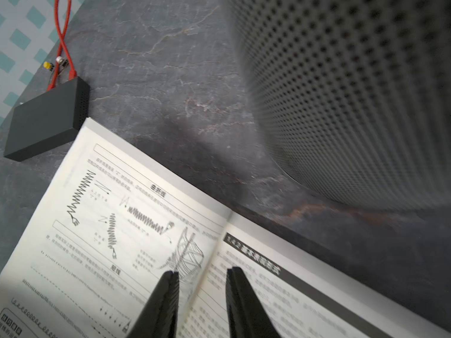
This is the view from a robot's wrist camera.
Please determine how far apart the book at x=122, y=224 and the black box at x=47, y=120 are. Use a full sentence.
The book at x=122, y=224 and the black box at x=47, y=120 sit about 27.1 cm from each other.
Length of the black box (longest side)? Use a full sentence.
The true length of the black box, not its pixel size, is 16.4 cm.
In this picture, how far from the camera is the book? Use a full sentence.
The range from the camera to the book is 18.2 cm.
